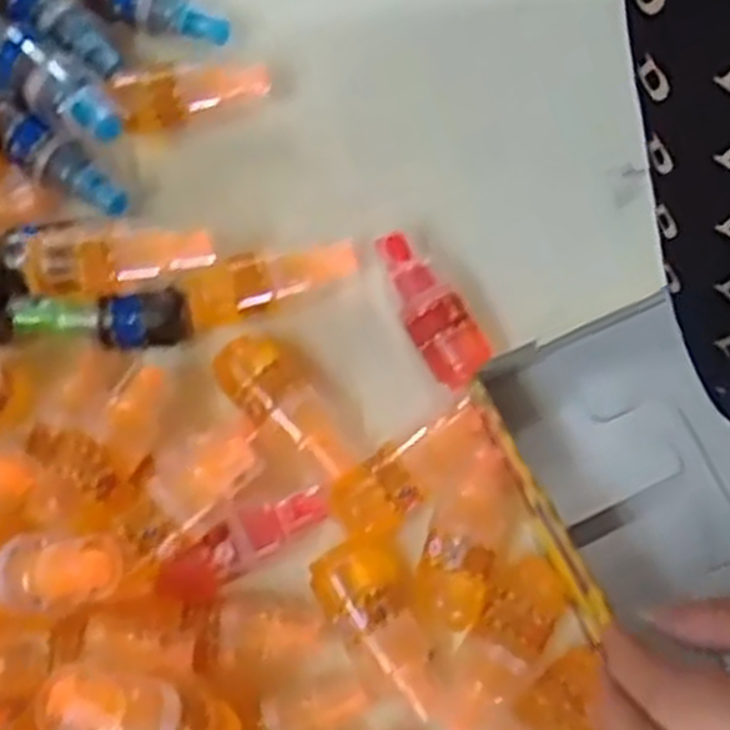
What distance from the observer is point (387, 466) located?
1.369ft

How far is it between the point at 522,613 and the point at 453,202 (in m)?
0.199

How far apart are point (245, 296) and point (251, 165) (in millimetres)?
78

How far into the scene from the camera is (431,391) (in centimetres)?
45.9

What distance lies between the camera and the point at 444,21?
19.79 inches

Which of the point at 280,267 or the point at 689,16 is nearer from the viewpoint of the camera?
the point at 689,16

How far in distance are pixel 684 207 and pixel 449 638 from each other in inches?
8.51

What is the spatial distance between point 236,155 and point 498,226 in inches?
5.27

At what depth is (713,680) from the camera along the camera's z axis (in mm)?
321

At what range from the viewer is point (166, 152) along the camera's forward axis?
1.546 feet

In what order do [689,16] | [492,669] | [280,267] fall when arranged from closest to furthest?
[689,16] < [492,669] < [280,267]

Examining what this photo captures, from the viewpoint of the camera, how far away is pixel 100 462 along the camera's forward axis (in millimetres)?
395

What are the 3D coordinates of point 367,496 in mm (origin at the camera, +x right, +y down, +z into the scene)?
(1, 56, 415)

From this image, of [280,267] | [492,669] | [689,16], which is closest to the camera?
[689,16]

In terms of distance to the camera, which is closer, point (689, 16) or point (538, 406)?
point (689, 16)

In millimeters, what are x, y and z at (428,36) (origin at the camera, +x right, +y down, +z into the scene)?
(33, -170, 501)

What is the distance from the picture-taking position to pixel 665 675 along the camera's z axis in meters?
0.331

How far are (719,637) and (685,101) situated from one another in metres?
0.189

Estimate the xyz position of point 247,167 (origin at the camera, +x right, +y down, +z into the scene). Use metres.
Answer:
(-0.058, -0.097, 0.477)

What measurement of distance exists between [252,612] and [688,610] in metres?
0.174

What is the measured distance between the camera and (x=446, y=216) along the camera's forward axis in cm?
47.6

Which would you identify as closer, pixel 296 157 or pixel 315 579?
pixel 315 579

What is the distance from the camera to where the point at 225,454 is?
399 millimetres
